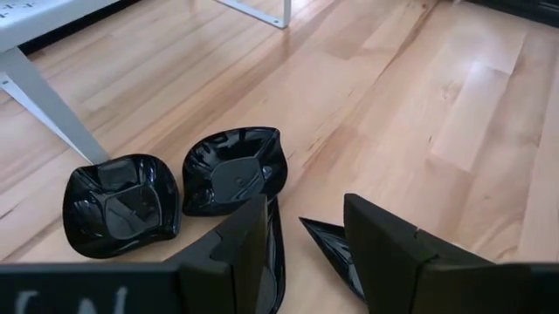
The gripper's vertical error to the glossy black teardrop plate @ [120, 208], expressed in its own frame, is 6.0 centimeters down.
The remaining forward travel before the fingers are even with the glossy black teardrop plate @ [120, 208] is 10.6 centimeters.
